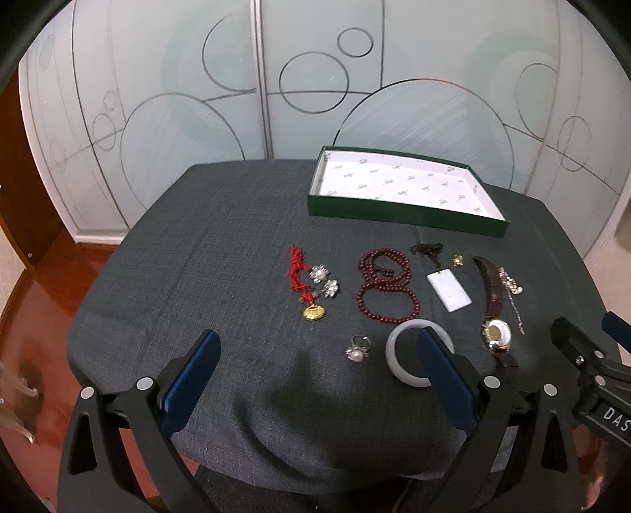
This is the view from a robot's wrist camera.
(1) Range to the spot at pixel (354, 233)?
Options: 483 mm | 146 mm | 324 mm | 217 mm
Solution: 324 mm
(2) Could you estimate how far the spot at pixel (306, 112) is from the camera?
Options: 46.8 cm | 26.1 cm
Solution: 46.8 cm
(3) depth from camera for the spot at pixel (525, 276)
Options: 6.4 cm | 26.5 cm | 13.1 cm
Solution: 26.5 cm
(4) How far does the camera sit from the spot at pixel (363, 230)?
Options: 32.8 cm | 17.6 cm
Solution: 32.8 cm
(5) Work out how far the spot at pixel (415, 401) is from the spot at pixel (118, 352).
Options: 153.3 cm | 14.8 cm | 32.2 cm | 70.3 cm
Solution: 32.2 cm
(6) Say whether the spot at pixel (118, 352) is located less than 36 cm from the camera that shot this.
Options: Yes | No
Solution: Yes
